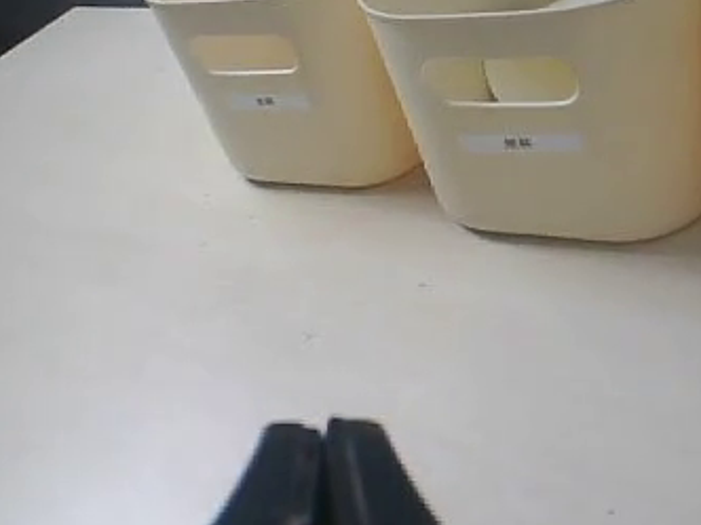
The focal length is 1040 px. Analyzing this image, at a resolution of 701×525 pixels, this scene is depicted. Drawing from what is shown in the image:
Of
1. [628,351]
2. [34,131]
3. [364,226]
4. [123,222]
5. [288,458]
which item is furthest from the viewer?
[34,131]

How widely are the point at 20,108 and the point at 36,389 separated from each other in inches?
17.13

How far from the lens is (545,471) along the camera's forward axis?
1.431 ft

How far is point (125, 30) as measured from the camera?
3.386 ft

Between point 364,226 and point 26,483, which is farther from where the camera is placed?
point 364,226

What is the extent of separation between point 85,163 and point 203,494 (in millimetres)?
401

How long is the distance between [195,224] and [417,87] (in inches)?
8.73

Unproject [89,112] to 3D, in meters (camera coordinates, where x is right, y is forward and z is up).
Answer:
(-0.225, 0.888, 0.129)

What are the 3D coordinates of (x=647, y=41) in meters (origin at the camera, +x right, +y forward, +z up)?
(0.129, 0.452, 0.096)

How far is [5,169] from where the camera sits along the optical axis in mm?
849

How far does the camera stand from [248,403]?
526 mm

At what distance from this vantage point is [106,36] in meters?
1.03

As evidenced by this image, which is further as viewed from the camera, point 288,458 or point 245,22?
point 245,22

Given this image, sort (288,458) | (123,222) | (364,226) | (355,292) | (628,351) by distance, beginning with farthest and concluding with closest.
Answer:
1. (123,222)
2. (364,226)
3. (355,292)
4. (628,351)
5. (288,458)

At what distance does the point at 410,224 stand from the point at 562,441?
0.651 ft

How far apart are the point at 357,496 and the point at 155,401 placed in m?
0.47

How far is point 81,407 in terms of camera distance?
563 millimetres

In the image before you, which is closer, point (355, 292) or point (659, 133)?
point (659, 133)

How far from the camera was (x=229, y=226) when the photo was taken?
0.67 meters

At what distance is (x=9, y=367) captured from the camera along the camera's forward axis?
615 mm

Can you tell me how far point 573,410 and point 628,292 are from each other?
79 mm

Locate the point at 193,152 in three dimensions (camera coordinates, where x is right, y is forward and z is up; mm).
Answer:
(-117, 770, 82)

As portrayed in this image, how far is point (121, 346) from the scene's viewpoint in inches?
23.59
